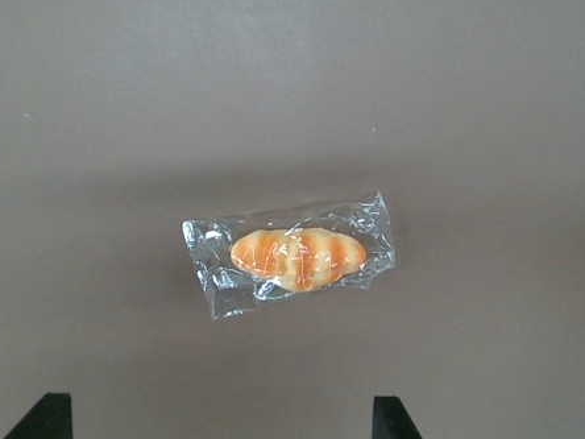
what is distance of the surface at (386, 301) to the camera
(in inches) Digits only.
21.8

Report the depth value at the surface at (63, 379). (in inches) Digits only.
21.2

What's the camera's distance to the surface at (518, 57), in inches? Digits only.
19.9

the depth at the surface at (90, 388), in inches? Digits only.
21.4

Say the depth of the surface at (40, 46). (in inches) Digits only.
18.0

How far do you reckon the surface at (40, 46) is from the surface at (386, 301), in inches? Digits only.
16.8

